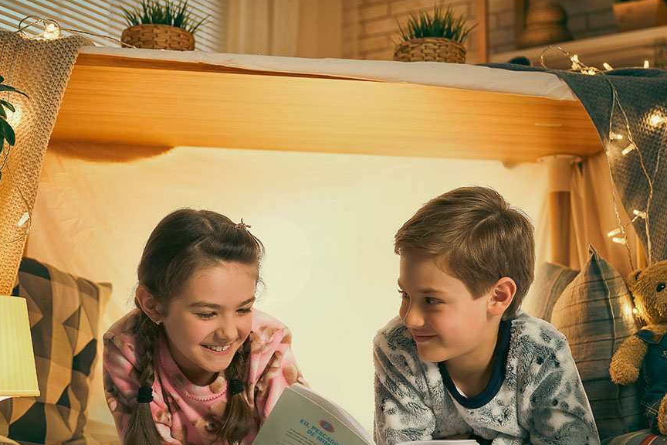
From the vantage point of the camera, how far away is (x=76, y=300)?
1743mm

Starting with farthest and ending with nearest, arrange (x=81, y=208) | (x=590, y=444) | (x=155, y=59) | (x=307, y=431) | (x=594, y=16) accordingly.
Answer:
(x=594, y=16) > (x=81, y=208) > (x=155, y=59) > (x=590, y=444) > (x=307, y=431)

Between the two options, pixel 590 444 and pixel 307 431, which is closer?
pixel 307 431

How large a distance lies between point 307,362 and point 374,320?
0.20 metres

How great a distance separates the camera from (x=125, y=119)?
180cm

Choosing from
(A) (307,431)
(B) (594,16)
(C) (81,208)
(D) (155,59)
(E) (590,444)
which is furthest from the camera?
(B) (594,16)

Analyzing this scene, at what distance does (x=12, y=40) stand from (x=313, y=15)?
5.89ft

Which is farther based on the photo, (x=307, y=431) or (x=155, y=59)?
(x=155, y=59)

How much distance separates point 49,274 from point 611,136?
118 centimetres

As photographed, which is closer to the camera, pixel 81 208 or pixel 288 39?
pixel 81 208

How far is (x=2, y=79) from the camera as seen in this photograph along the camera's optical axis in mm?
1189

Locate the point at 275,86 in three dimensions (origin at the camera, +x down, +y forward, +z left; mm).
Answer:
(-262, 1567, 112)

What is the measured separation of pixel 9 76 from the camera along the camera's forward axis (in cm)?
144

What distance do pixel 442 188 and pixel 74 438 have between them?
3.44 feet

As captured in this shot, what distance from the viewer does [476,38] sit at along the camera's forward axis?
9.05 ft

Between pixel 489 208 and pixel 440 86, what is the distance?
0.54 m

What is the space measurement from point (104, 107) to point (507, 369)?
42.3 inches

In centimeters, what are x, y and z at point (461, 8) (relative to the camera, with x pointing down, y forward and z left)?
(-79, 297, -47)

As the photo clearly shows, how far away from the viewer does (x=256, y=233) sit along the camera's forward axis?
2070 millimetres

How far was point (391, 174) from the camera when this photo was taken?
2.07 m

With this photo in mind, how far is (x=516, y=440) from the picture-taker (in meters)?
1.05

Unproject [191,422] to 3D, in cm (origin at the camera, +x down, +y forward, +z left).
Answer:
(27, 109, 19)

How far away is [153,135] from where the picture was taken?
195 cm
